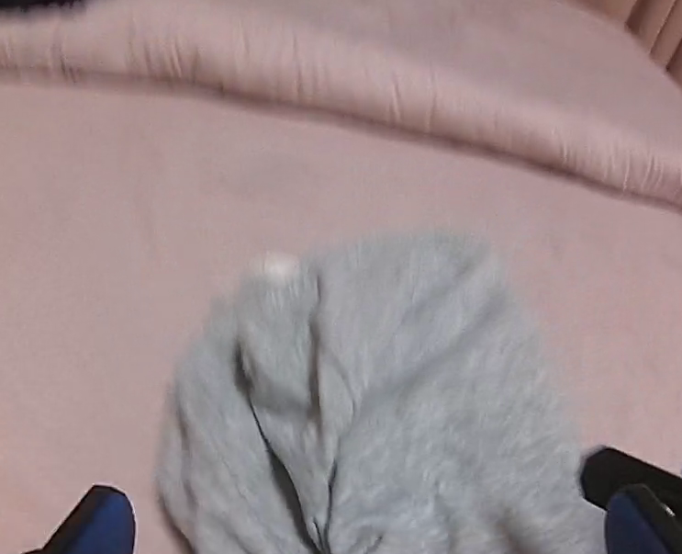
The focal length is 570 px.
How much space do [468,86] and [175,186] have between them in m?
0.34

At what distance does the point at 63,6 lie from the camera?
1.641ft

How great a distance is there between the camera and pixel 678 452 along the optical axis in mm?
344

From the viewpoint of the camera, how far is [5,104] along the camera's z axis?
1.523 feet

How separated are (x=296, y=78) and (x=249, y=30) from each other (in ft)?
0.24

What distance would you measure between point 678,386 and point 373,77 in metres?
0.41

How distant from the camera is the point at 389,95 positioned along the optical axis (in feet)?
1.84

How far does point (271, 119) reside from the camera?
21.59 inches

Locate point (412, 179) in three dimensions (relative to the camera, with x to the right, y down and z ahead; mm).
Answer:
(67, -93, 528)

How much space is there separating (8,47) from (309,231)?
393 mm

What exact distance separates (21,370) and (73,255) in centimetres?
9.8

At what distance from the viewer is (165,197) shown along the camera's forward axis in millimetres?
415

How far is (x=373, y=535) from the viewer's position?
0.647 feet

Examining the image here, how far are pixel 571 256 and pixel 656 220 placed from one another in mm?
239

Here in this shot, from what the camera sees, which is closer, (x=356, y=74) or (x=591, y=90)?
(x=356, y=74)

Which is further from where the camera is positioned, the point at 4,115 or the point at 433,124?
the point at 433,124

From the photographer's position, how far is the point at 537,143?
0.60 meters

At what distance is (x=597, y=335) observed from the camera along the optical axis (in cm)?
42.4

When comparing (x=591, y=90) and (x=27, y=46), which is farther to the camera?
(x=591, y=90)

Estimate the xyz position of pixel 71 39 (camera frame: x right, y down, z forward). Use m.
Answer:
(-0.279, -0.249, 0.501)

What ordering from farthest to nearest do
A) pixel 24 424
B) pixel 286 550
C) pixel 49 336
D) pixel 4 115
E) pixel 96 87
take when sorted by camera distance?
pixel 96 87
pixel 4 115
pixel 49 336
pixel 24 424
pixel 286 550

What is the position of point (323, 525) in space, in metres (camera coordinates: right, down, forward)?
(-0.007, 0.094, 0.200)

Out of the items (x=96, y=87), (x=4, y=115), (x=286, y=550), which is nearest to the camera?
(x=286, y=550)
